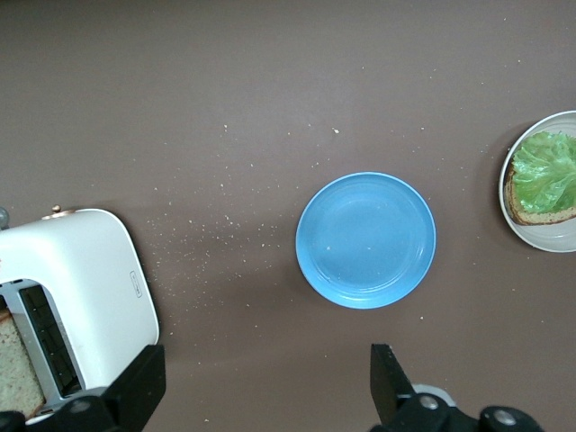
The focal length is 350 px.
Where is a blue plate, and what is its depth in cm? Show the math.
Position in the image: (366, 239)
Edge pixels: (295, 240), (436, 240)
Size in pixels = 436 − 295 = 141 px
Actual size ≈ 19.9 cm
Distance = focal length × actual size ÷ size in pixels = 350 × 19.9 ÷ 141 = 49.4 cm
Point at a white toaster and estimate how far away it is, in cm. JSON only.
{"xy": [85, 280], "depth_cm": 37.6}
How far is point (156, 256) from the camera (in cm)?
51.3
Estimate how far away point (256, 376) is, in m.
0.55
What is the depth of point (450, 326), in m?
0.54
